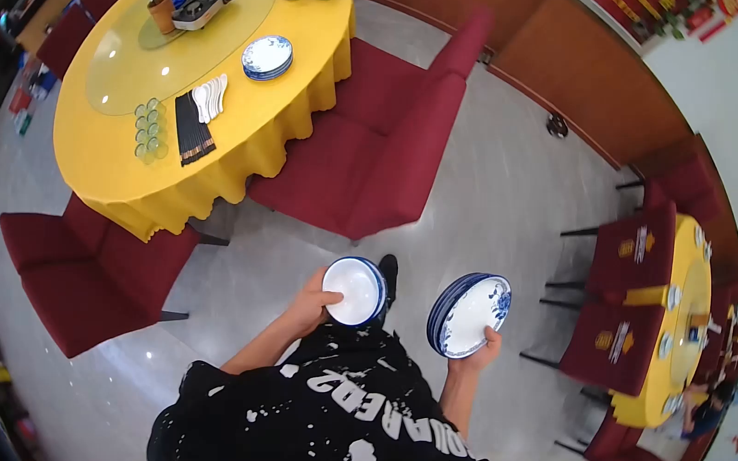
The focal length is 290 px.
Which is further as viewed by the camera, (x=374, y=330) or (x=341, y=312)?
(x=374, y=330)

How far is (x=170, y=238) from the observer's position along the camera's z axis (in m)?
0.94

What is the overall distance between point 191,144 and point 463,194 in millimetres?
1408

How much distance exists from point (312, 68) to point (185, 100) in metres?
0.43

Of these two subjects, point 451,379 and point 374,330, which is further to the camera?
point 374,330

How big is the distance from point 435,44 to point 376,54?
1081mm

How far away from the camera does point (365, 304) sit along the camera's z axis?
1.590 ft

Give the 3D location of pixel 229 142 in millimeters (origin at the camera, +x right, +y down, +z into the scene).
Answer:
(-402, -247, 721)

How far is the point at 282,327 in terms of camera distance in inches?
16.17

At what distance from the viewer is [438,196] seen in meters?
1.59

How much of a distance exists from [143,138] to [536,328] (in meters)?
2.21

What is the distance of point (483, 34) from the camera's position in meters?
0.67

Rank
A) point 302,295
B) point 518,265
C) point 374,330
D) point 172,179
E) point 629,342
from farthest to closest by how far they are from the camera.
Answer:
point 518,265 > point 629,342 > point 172,179 > point 374,330 > point 302,295

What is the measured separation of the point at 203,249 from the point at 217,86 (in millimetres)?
991

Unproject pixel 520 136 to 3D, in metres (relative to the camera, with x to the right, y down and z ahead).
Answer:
(1.059, -0.650, 1.715)

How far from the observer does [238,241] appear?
1428mm

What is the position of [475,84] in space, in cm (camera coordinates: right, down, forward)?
(72.5, -99.2, 167.4)

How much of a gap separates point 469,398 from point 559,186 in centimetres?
182.3

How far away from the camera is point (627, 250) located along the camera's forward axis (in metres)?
0.99

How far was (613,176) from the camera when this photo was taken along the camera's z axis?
1.78 metres

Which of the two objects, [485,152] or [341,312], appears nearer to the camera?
[341,312]

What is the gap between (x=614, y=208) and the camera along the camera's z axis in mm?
1813

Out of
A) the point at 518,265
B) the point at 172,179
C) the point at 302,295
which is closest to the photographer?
the point at 302,295
